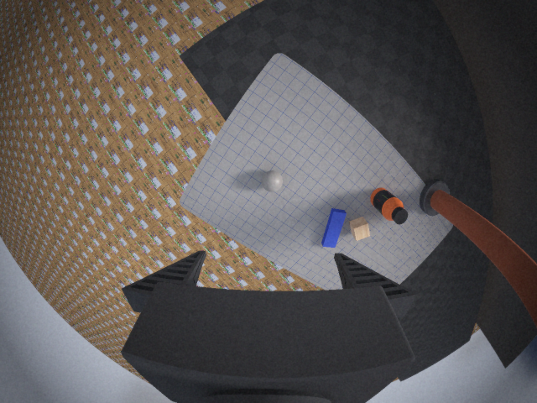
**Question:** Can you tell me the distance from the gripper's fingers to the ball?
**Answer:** 24.4 centimeters.

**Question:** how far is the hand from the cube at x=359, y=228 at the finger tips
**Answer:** 33.3 centimeters.

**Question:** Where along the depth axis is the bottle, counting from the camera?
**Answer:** 36.1 centimeters.

